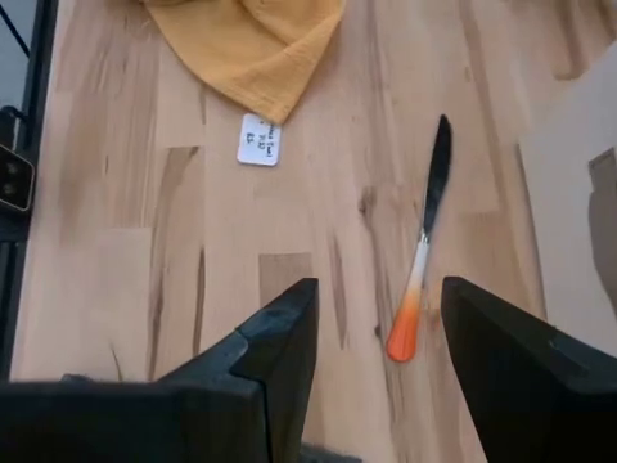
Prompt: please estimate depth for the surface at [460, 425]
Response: approx. 31.4 cm

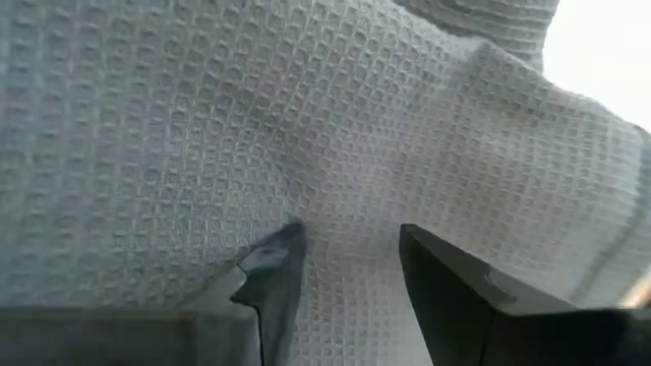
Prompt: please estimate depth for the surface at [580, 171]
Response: approx. 12.4 cm

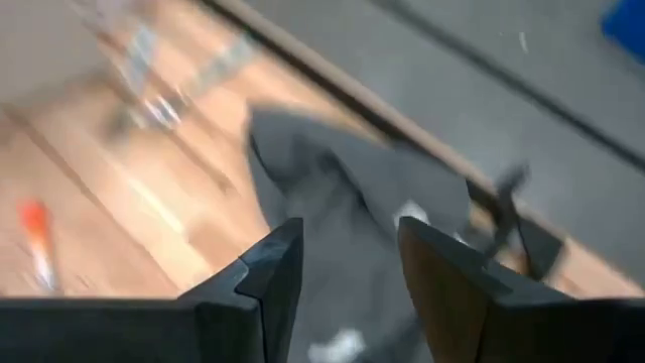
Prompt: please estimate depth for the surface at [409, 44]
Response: approx. 153.3 cm

